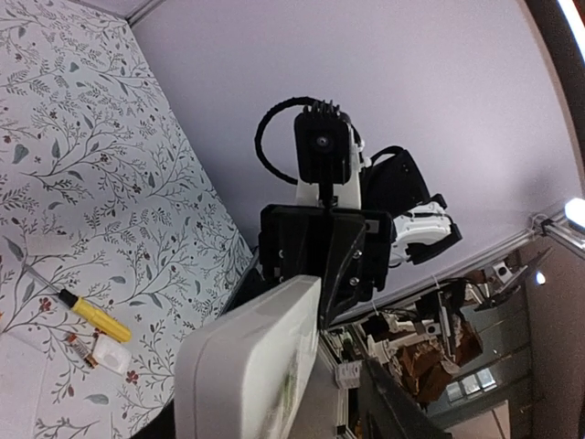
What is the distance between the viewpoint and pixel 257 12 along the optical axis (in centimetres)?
64.7

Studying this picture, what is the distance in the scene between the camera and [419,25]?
602 millimetres

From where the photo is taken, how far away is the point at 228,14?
65.6 cm

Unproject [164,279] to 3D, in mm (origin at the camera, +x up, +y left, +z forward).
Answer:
(-96, 188, 436)

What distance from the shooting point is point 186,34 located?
683 mm

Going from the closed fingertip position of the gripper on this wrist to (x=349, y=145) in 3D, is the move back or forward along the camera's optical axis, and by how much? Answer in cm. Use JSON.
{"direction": "forward", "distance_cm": 9.7}

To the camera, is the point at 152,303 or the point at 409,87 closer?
the point at 152,303

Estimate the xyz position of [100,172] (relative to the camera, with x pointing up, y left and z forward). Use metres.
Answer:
(0.063, 0.278, 0.396)

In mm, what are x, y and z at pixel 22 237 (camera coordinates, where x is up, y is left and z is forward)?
(-23, 282, 245)

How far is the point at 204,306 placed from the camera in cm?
49.4

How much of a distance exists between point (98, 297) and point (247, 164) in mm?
509

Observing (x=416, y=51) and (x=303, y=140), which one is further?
(x=416, y=51)

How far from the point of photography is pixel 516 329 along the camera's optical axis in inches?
137.82

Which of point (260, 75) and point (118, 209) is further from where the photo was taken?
point (260, 75)

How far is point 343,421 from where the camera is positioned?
0.76 meters

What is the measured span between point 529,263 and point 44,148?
101.5cm

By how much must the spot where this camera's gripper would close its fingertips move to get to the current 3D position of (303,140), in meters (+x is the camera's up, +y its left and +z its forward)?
(0.099, -0.008, 0.099)

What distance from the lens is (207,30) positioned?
674 mm

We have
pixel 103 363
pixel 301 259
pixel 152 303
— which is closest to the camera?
pixel 301 259

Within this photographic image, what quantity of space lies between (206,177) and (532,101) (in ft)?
2.79

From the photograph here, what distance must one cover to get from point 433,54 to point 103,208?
0.74 metres

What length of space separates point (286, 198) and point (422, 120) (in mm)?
380

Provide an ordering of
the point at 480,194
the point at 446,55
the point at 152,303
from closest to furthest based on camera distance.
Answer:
the point at 152,303 < the point at 446,55 < the point at 480,194

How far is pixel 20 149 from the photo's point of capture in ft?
0.89

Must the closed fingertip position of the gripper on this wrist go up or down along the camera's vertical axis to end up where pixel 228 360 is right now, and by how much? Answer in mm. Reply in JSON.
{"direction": "up", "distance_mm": 25}

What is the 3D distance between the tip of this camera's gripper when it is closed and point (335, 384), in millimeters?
881

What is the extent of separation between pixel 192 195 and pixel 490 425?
3.80 metres
